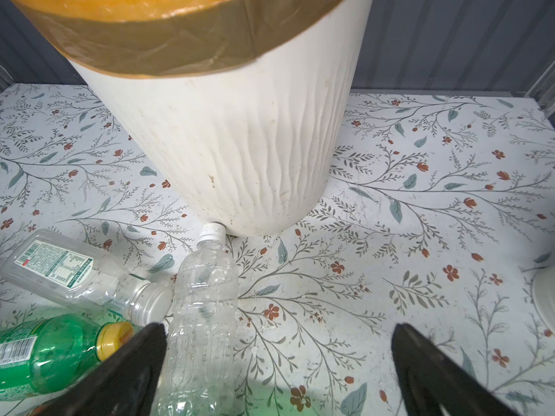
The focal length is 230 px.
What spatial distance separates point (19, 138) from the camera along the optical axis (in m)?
0.447

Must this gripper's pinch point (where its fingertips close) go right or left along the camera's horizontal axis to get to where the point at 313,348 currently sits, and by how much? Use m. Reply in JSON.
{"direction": "right", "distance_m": 0.037}

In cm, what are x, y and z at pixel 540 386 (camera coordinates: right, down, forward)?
(23.8, 15.0, 21.2)

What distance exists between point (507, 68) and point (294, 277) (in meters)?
0.525

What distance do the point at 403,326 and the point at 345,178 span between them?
10.85 inches

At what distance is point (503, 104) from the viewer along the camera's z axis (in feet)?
1.311

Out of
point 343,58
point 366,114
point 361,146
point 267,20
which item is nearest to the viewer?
point 267,20

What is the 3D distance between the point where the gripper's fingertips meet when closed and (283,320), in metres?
0.174

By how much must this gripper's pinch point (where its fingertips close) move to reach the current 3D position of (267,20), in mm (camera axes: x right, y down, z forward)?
(-4, -128, 8)

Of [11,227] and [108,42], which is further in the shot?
[11,227]

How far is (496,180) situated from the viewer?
32.4 centimetres

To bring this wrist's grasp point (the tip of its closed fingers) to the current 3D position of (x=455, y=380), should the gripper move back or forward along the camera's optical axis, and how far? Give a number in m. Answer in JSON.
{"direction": "back", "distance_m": 0.031}

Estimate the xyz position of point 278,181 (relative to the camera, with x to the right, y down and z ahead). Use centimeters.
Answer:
(0.0, -2.3, 21.4)

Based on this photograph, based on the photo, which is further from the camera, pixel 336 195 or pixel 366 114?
pixel 366 114

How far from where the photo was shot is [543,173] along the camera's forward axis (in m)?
0.324

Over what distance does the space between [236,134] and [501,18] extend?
1.613ft

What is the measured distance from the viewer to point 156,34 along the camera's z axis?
10.1 centimetres

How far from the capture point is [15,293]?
0.294m

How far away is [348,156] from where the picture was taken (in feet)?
1.203

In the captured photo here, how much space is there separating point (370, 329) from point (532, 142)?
1.241 ft

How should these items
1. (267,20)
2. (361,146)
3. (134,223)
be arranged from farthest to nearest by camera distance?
(361,146)
(134,223)
(267,20)

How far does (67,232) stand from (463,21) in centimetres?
67.6

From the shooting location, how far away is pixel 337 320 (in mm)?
252

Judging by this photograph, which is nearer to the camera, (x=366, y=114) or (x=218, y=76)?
(x=218, y=76)

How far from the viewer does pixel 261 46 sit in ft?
0.371

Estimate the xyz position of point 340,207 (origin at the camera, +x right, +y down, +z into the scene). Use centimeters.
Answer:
(8.6, -0.1, 32.1)

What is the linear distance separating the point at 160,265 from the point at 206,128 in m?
0.214
